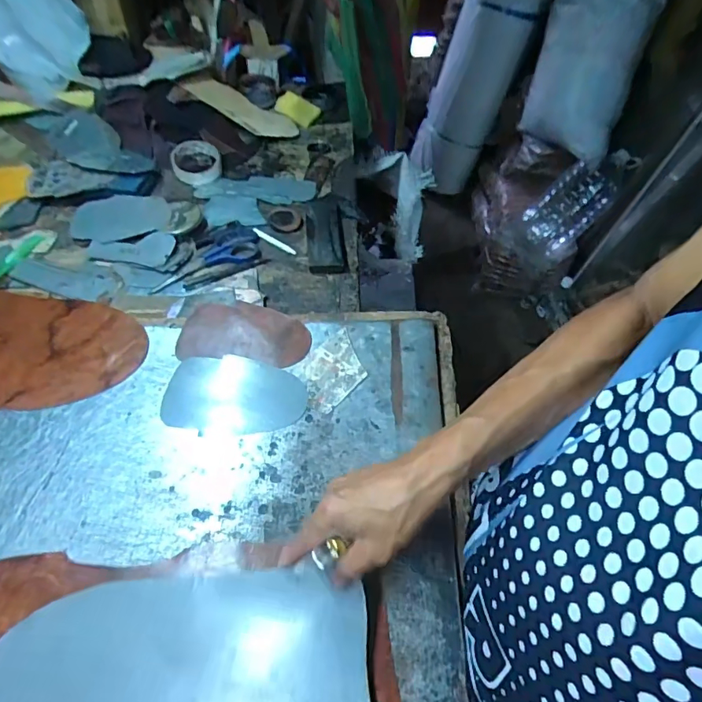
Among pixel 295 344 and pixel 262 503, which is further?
pixel 295 344

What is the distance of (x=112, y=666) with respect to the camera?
0.390 meters

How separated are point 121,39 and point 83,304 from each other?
72.1cm

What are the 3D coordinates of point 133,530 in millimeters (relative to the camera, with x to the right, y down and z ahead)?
(-213, 176, 461)

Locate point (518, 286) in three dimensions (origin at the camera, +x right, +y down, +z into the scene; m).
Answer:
(0.609, -0.237, 1.718)

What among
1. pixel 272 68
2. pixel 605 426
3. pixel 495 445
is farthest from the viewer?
pixel 272 68

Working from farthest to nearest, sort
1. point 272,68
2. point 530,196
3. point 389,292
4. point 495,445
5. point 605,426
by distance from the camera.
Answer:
point 530,196 > point 389,292 > point 272,68 > point 495,445 > point 605,426

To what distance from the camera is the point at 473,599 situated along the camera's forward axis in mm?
350

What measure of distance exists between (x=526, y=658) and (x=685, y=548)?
13.5cm

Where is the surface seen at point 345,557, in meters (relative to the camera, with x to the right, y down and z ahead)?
(-0.005, 0.163, 0.372)

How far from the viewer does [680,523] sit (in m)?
0.209

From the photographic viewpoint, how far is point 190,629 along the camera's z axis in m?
0.402

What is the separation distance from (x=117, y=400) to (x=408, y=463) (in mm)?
366

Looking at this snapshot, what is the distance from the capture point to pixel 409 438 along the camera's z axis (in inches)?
19.80

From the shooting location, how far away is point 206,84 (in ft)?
3.113

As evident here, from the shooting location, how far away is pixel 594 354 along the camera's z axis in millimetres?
366

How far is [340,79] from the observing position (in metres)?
1.044

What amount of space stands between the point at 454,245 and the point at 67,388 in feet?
5.914

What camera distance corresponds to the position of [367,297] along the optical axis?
1244mm

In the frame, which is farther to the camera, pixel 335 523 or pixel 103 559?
pixel 103 559

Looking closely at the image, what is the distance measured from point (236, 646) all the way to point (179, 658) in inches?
1.88

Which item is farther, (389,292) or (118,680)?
(389,292)

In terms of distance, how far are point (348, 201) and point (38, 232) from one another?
499mm
